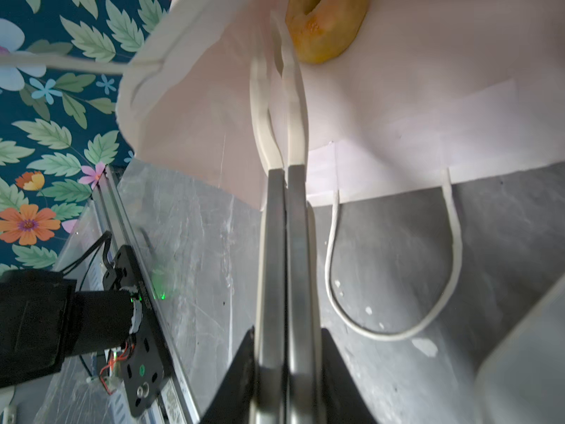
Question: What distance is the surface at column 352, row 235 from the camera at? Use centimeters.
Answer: 18 centimeters

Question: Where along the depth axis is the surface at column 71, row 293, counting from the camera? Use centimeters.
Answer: 26 centimeters

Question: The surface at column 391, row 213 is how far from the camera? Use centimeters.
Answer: 17 centimeters

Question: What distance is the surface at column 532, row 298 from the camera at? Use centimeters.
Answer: 12 centimeters

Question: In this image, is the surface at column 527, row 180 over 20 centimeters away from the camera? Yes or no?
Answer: No

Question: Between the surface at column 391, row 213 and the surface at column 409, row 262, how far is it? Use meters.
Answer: 0.03 meters

